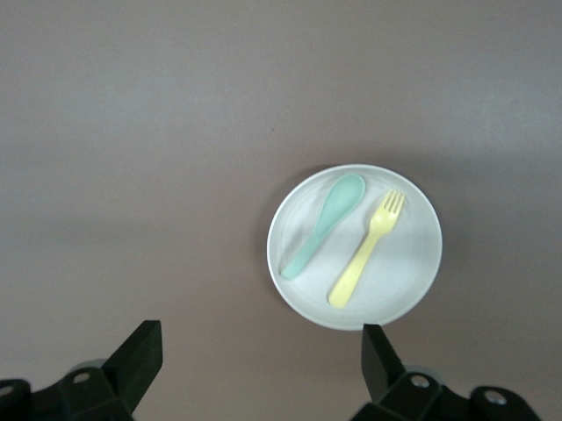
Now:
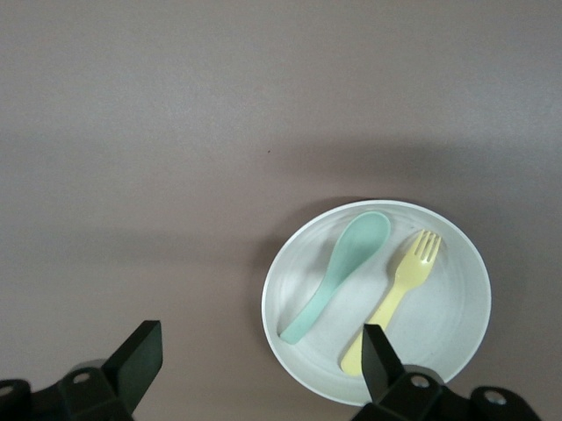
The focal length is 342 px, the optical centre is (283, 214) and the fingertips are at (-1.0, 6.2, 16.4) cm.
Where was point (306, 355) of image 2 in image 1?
[301, 291]
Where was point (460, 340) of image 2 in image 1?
[420, 277]
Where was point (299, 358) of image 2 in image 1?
[296, 293]
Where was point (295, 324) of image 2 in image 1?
[292, 265]
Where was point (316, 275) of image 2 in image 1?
[309, 225]
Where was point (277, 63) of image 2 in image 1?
[279, 61]
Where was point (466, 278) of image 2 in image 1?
[424, 227]
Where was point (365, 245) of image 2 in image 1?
[346, 201]
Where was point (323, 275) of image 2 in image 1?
[314, 225]
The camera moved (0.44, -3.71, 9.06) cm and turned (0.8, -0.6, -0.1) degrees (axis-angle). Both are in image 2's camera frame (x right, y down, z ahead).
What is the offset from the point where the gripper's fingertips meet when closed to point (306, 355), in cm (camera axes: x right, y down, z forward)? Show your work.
Same point in image 1: (301, 291)
Lens distortion: small
Corrected for the turn = (301, 291) rotated by (-0.8, 0.6, 0.1) degrees = (305, 296)
Disparity in y = 296 - 355 = -59 px
Pixels from centre = 296 - 214 = 82 px
Depth = (focal length * move down - pixels from centre * move ahead) / disparity = (342 * (-3.71) - 82 * 9.06) / (-59) = (-1268.82 - 742.92) / (-59) = -2011.74 / (-59) = 34.1 cm
Right of the camera ~ 2.2 cm
Down from the camera ~ 14.2 cm
Offset = (right, down, depth) - fingertips = (2.2, 14.2, 34.1) - (-1.0, 6.2, 16.4) = (3.2, 8.0, 17.7) cm
Between the fingers? no
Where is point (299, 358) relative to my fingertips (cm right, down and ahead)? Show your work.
Same point in image 1: (296, 293)
Lens distortion: small
Corrected for the turn = (296, 293) rotated by (-0.8, 0.6, 0.1) degrees = (299, 298)
Disparity in y = 298 - 358 = -60 px
Pixels from centre = 298 - 214 = 84 px
Depth = (focal length * move down - pixels from centre * move ahead) / disparity = (342 * (-3.71) - 84 * 9.06) / (-60) = (-1268.82 - 761.04) / (-60) = -2029.86 / (-60) = 33.8 cm
Right of the camera ~ 1.6 cm
Down from the camera ~ 14.4 cm
Offset = (right, down, depth) - fingertips = (1.6, 14.4, 33.8) - (-1.0, 6.2, 16.4) = (2.6, 8.2, 17.4) cm
Between the fingers? no
